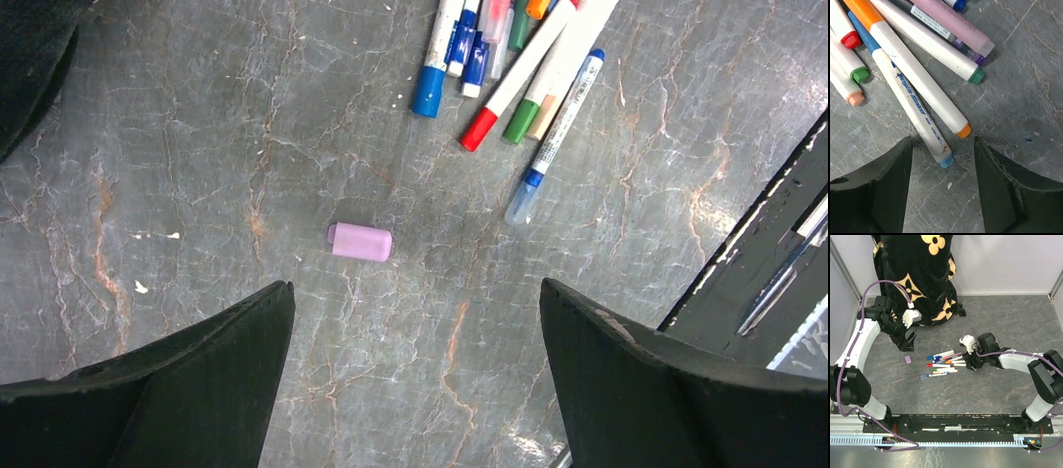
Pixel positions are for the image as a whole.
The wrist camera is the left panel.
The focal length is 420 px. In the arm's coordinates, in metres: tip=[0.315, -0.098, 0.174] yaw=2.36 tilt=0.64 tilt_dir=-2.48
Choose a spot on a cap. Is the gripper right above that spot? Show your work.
Cap: at (360, 242)
Spot straight below the gripper: (396, 206)
Error right in the picture ≈ -0.027 m
Error up in the picture ≈ -0.021 m
Picture right, in the arm's axes = (cos(yaw), sin(yaw)) = (cos(2.36), sin(2.36)) = (-0.710, 0.704)
Picture up, in the arm's axes = (-sin(yaw), cos(yaw)) = (-0.704, -0.710)
Move = error right * picture right + error up * picture up = -0.027 * (-0.710, 0.704) + (-0.021) * (-0.704, -0.710) = (0.034, -0.004) m
Goal = tip + move = (0.315, -0.098) + (0.034, -0.004) = (0.349, -0.102) m
Length of the move = sqrt(0.034^2 + (-0.004)^2) = 0.034 m
Lined up (within 0.02 m)? 0.034 >= 0.02, so no
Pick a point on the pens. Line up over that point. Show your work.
Pens: at (518, 70)
Spot straight below the gripper: (396, 206)
Error right in the picture ≈ 0.085 m
Error up in the picture ≈ 0.094 m
Picture right, in the arm's axes = (cos(yaw), sin(yaw)) = (cos(2.36), sin(2.36)) = (-0.710, 0.704)
Picture up, in the arm's axes = (-sin(yaw), cos(yaw)) = (-0.704, -0.710)
Move = error right * picture right + error up * picture up = 0.085 * (-0.710, 0.704) + 0.094 * (-0.704, -0.710) = (-0.127, -0.007) m
Goal = tip + move = (0.315, -0.098) + (-0.127, -0.007) = (0.188, -0.105) m
Length of the move = sqrt((-0.127)^2 + (-0.007)^2) = 0.127 m
Lined up before the move (within 0.02 m)? 0.127 >= 0.02, so no
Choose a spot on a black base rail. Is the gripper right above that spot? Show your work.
Black base rail: at (772, 254)
Spot straight below the gripper: (396, 206)
Error right in the picture ≈ 0.323 m
Error up in the picture ≈ -0.051 m
Picture right, in the arm's axes = (cos(yaw), sin(yaw)) = (cos(2.36), sin(2.36)) = (-0.710, 0.704)
Picture up, in the arm's axes = (-sin(yaw), cos(yaw)) = (-0.704, -0.710)
Move = error right * picture right + error up * picture up = 0.323 * (-0.710, 0.704) + (-0.051) * (-0.704, -0.710) = (-0.193, 0.264) m
Goal = tip + move = (0.315, -0.098) + (-0.193, 0.264) = (0.122, 0.166) m
Length of the move = sqrt((-0.193)^2 + 0.264^2) = 0.327 m
Lined up (within 0.02 m)? 0.327 >= 0.02, so no
